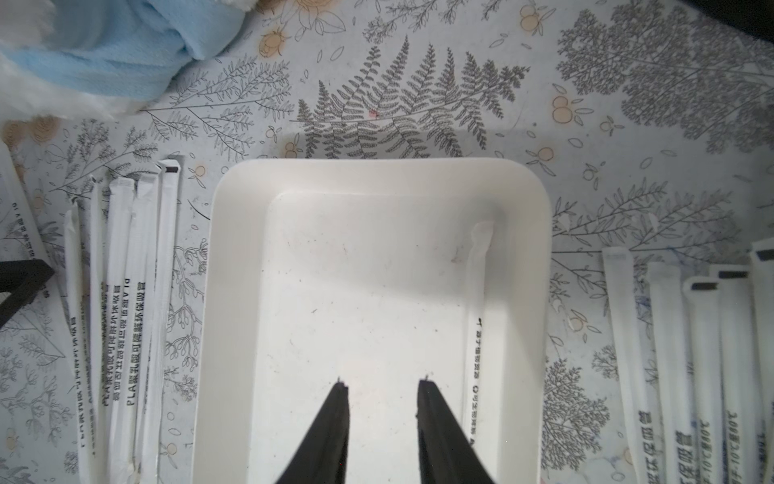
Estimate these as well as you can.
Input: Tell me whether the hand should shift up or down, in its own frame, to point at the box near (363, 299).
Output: down
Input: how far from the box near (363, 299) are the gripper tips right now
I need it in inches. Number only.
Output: 3.4
